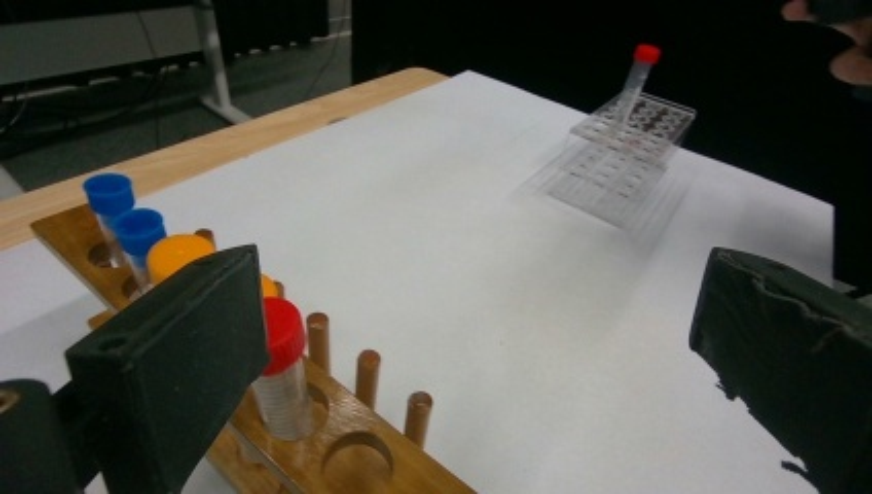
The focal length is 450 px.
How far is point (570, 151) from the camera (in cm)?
52.5
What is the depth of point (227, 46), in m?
2.180
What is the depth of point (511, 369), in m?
0.282
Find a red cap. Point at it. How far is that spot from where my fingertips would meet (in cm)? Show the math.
Where the fingertips would meet: at (473, 277), depth ≈ 11.4 cm
Red cap: at (286, 334), depth ≈ 12.7 cm
Forward = object depth - fingertip depth = 12.7 - 11.4 = 1.3 cm
Right of the fingertips ≈ -5.2 cm
Down from the fingertips ≈ 1.7 cm
Total distance = √(forward² + right² + down²) = √(1.3² + (-5.2)² + 1.7²) = 5.6 cm
